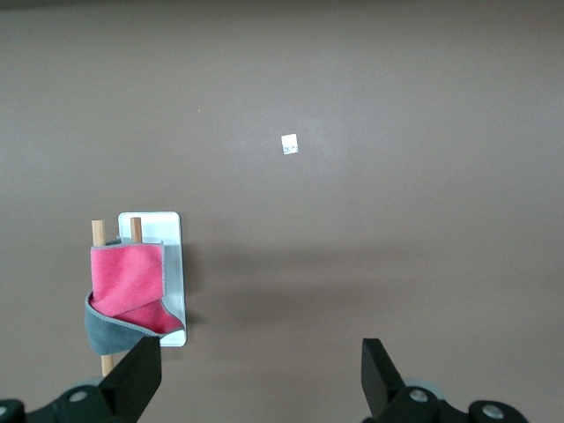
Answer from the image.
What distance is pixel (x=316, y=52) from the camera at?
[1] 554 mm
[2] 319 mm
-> [1]
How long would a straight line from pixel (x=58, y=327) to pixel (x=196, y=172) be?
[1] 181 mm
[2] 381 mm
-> [2]
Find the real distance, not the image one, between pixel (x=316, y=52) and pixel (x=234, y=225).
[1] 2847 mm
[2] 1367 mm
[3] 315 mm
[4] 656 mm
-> [3]
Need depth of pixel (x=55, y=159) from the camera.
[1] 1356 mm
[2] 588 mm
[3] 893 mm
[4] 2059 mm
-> [2]
